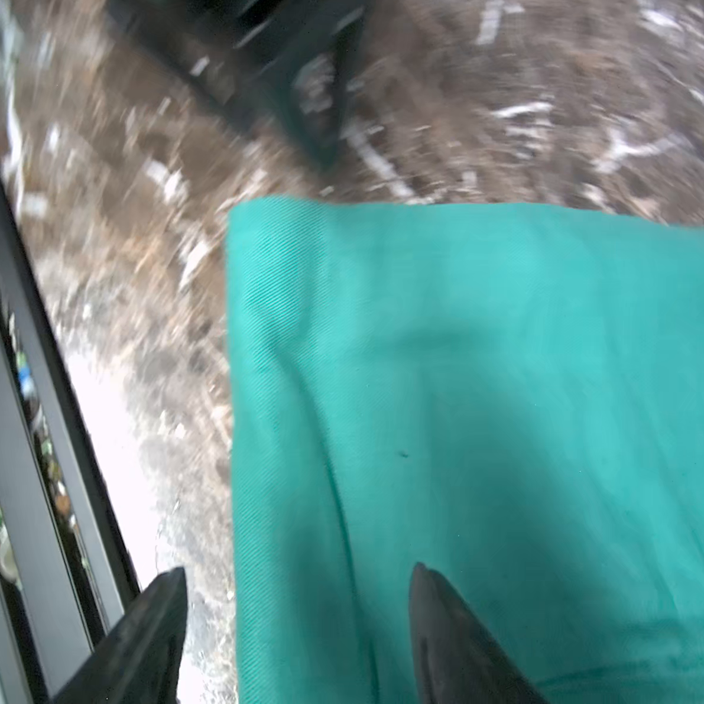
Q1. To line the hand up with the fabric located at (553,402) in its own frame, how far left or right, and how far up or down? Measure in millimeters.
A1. 131 to the right and 22 down

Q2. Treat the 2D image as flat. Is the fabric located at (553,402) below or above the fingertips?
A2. Above.

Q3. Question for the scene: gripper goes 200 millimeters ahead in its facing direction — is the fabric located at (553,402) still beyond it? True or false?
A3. False.

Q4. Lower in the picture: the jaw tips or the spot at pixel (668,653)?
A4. The spot at pixel (668,653).

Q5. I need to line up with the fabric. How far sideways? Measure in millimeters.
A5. 131 to the right

